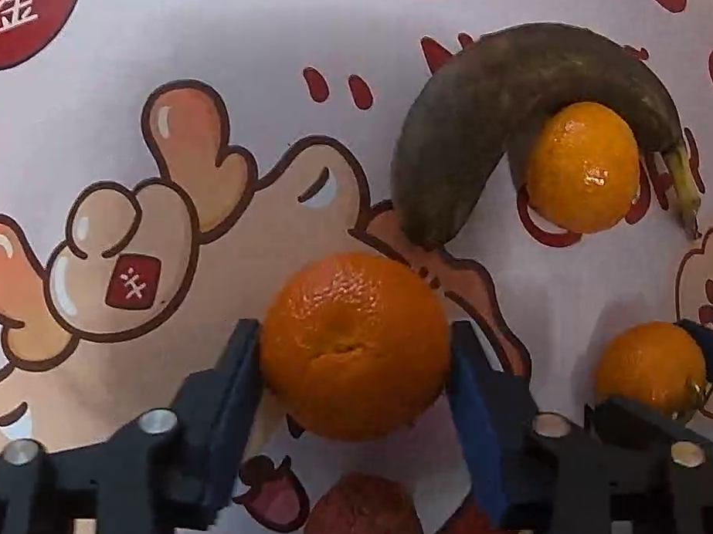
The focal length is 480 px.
> How far should the jaws open to grab the small orange fruit at (356, 333)? (Unit: cm) Reply in plain English.
About 4.2 centimetres.
